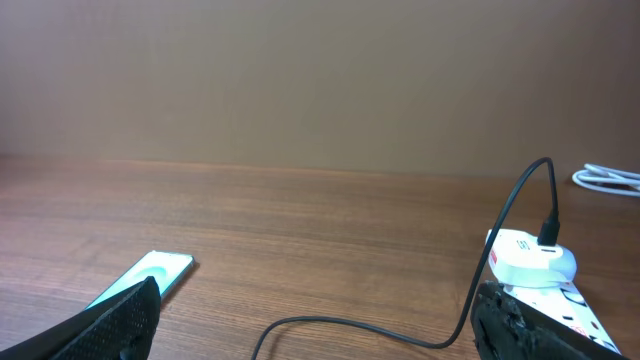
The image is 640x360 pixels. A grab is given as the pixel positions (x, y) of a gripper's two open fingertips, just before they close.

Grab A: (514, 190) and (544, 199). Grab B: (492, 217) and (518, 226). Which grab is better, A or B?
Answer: B

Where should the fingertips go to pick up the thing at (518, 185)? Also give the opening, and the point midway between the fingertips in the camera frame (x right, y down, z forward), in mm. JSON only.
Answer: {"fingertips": [[494, 212], [523, 221]], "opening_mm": 29, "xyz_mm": [205, 40, 345]}

